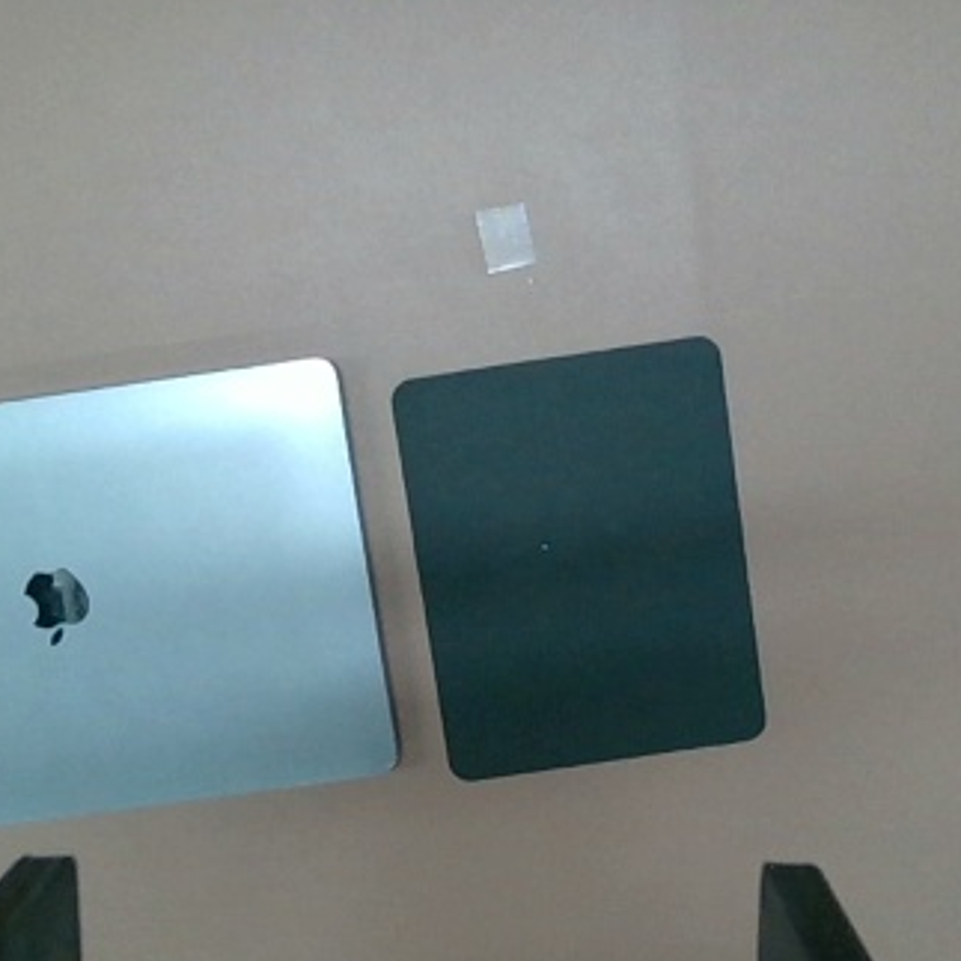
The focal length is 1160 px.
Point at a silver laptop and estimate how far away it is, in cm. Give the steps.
Pixel: (90, 602)
Edge pixels: (33, 401), (92, 810)
Span in pixels = √((92 − 33)² + (810 − 401)²) = 413 px
True span ≈ 20.9 cm
Distance = focal length × true span ÷ span in pixels = 1160 × 20.9 ÷ 413 = 58.7 cm
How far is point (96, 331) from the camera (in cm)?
56.7
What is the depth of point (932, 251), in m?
0.566
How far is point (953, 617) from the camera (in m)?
0.586
